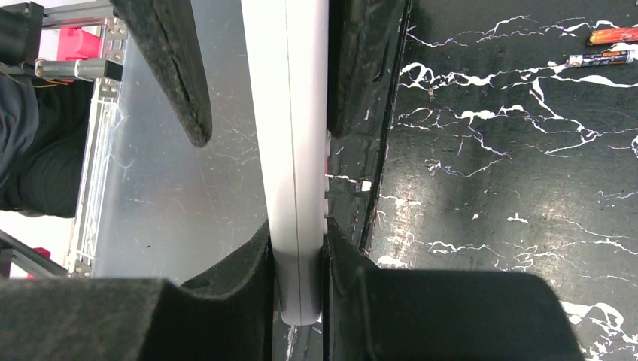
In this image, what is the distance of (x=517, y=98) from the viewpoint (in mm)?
297

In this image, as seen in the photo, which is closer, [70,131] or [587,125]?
[587,125]

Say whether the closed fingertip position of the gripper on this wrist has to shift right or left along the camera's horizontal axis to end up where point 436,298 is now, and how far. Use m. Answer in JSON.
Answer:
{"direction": "right", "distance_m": 0.019}

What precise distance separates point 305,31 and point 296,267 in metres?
0.070

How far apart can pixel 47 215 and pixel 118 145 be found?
0.364 metres

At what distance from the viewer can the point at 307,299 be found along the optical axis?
0.374 ft

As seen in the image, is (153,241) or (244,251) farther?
(153,241)

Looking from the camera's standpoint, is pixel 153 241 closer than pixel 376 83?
No

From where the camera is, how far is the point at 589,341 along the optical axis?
26.8 cm

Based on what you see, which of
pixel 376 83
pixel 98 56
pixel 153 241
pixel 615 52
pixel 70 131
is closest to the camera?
pixel 615 52

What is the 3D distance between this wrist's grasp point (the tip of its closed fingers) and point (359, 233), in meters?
0.226

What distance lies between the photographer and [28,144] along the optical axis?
29.66 inches

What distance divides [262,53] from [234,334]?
2.11 inches

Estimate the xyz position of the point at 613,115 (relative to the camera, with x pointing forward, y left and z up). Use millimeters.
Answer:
(266, -242, 56)

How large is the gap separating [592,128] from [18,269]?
1029mm

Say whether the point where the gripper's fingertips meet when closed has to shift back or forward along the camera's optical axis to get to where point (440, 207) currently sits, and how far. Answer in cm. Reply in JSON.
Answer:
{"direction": "forward", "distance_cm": 17.6}

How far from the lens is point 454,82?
323 millimetres

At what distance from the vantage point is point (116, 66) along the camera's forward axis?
0.585m

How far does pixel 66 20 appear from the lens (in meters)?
0.657

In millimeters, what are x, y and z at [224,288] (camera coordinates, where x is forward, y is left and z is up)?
(66, 19, -21)

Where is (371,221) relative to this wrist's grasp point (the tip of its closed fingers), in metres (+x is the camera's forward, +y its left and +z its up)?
(0.210, -0.065, -0.024)

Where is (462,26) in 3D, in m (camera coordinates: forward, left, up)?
(0.322, -0.142, 0.156)

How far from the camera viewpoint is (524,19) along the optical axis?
0.974 ft

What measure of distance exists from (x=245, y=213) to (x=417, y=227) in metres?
0.227

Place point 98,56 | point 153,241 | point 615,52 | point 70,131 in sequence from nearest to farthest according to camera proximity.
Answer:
1. point 615,52
2. point 153,241
3. point 98,56
4. point 70,131

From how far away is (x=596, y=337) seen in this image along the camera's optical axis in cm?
26.6

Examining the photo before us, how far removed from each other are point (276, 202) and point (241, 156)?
372mm
